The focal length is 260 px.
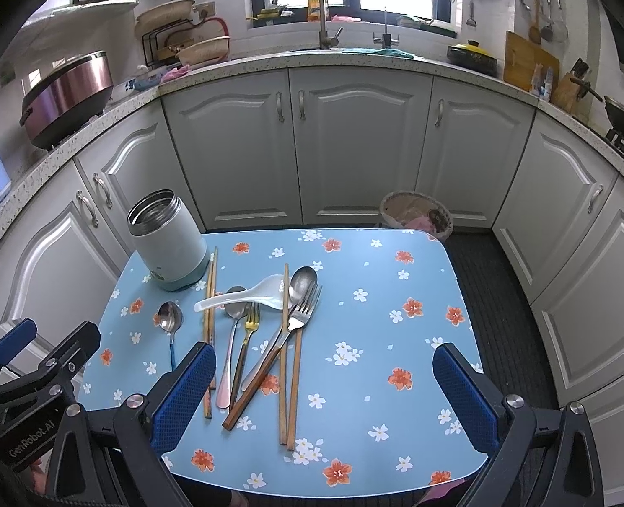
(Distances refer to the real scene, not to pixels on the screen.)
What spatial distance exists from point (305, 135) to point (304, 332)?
0.719 meters

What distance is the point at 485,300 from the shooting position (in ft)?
2.807

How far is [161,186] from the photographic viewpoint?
776 mm

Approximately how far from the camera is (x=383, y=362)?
0.904 feet

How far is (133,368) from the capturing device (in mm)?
273

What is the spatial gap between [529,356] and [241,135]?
1.351m

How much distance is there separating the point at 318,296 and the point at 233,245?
18.0 cm

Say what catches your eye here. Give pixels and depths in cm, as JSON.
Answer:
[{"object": "woven basket", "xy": [417, 214], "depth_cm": 94.8}, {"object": "steel fork", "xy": [301, 314], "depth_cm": 31.4}, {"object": "blue-handled spoon", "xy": [172, 323], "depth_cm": 30.9}, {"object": "open steel-rimmed pale green jar", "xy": [169, 239], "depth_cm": 30.9}, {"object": "gold fork", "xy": [247, 340], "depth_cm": 30.1}, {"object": "small blue flowered table", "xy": [381, 377], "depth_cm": 26.3}]

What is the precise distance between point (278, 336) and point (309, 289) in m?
0.072

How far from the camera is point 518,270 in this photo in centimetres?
84.9

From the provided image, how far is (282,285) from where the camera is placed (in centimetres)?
35.1

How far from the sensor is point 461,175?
0.884 metres

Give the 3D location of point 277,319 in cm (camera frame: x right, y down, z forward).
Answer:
(-4.5, 8.5, 32.5)

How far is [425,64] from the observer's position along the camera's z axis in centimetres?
57.6

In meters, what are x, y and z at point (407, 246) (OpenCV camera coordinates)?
(0.155, -0.013, 0.403)

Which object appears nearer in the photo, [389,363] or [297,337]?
[389,363]

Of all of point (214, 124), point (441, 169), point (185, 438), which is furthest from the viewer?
point (441, 169)

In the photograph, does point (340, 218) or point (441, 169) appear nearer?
point (441, 169)
